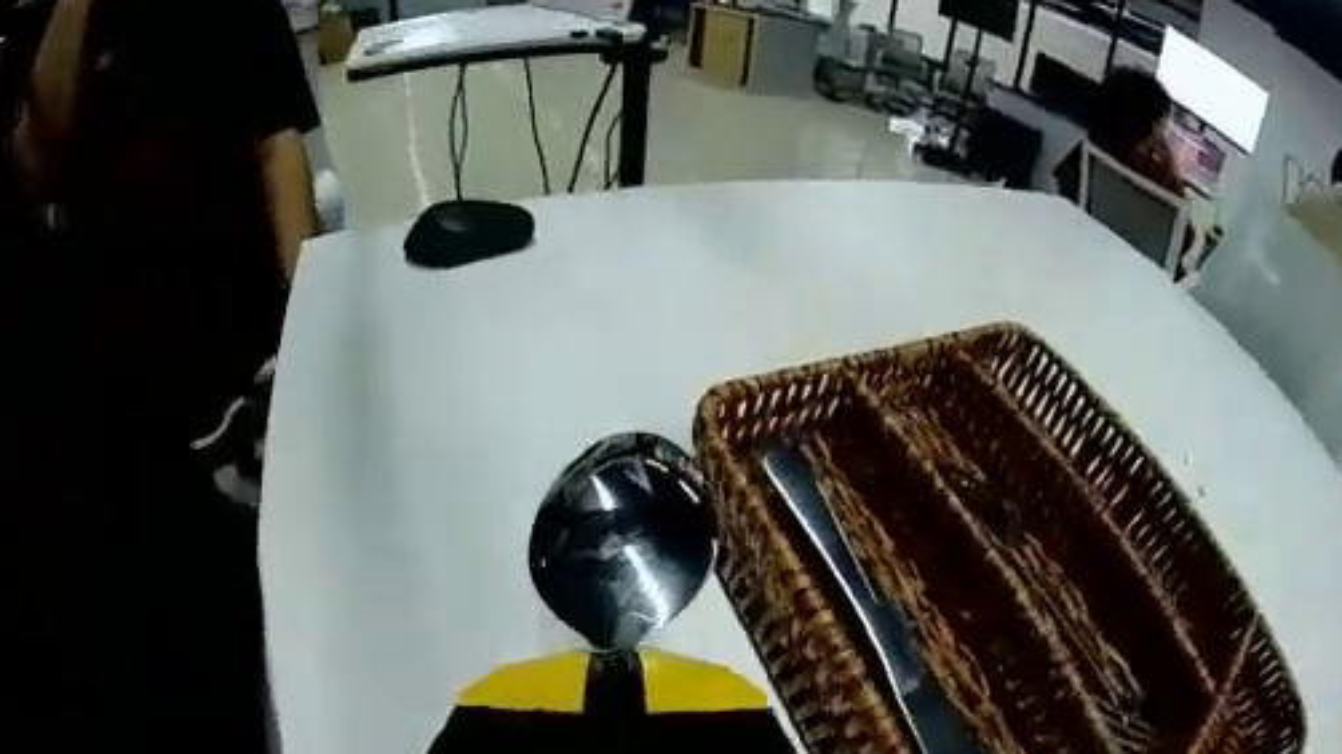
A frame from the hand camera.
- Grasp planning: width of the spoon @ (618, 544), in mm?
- 49 mm
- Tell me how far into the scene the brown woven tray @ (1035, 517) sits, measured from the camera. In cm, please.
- 22.6 cm
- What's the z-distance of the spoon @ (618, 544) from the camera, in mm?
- 121 mm
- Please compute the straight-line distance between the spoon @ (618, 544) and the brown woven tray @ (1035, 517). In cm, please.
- 24.5 cm
